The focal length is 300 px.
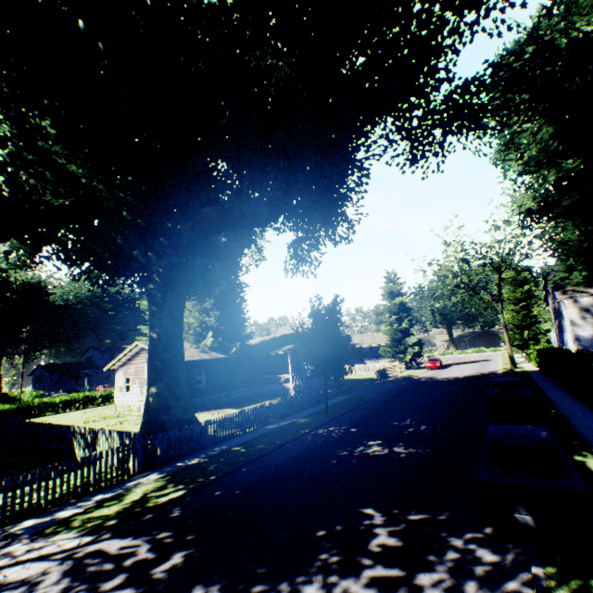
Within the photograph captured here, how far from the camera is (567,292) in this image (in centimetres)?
3022

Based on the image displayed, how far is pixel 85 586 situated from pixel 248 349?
92.4ft

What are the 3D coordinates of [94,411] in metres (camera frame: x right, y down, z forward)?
(-22.24, 12.73, 32.72)

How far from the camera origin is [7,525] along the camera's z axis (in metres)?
8.38

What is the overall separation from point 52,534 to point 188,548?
4.05 meters

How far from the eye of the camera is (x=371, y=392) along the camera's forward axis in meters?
26.7

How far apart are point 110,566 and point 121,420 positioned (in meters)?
22.4

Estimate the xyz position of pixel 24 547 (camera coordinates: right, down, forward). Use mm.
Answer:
(-6660, 6138, 7262)

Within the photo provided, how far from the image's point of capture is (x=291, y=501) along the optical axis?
27.3 ft

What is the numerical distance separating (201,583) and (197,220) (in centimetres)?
1457

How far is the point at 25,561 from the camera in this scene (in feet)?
21.9

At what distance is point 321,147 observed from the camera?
18641 millimetres

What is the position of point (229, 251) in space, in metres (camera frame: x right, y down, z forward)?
(-4.45, -2.98, 19.64)

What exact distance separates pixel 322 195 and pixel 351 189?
7.25ft

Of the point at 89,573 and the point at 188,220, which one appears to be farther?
the point at 188,220

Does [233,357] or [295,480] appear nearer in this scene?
[295,480]

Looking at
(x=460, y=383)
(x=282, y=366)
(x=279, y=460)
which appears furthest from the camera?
(x=282, y=366)

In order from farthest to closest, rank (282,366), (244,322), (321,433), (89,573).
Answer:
(244,322) > (282,366) > (321,433) > (89,573)

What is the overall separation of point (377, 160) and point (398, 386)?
20295 mm

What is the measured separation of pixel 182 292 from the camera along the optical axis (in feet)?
52.1

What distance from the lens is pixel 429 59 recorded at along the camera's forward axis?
1475 cm

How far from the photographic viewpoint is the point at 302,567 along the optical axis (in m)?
5.70

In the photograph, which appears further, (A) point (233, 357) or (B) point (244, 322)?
(B) point (244, 322)
